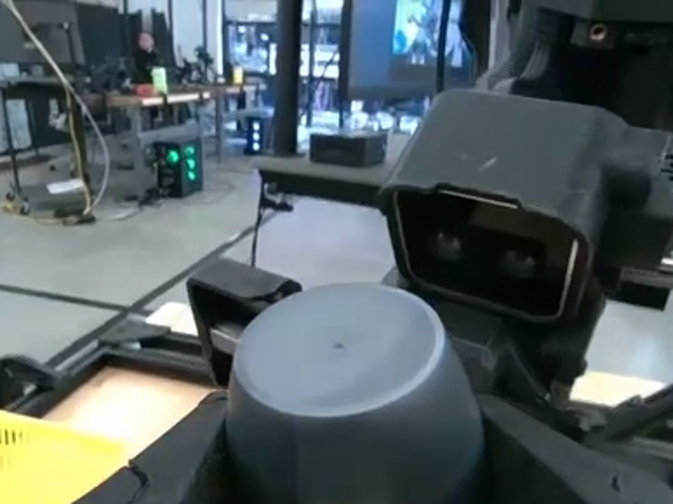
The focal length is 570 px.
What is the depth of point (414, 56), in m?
0.96
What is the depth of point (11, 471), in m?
0.45
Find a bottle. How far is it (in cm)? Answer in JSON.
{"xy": [338, 437], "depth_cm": 7.3}
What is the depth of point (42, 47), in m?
4.05
